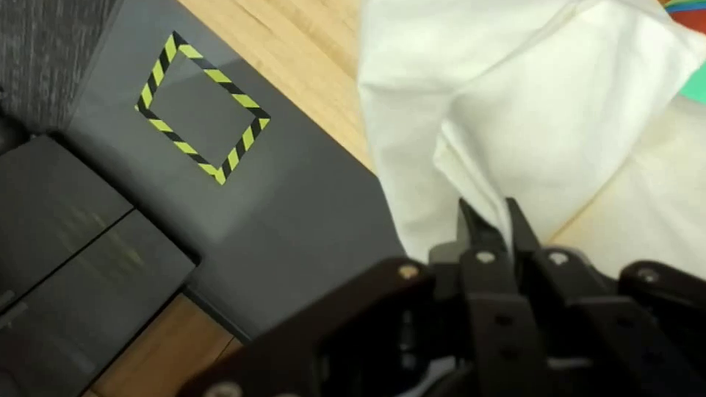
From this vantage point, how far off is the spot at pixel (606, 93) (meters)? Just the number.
0.17

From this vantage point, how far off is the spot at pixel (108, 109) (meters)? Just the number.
2.46

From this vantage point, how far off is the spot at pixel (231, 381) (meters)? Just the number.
0.09

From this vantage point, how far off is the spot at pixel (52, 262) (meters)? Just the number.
2.27

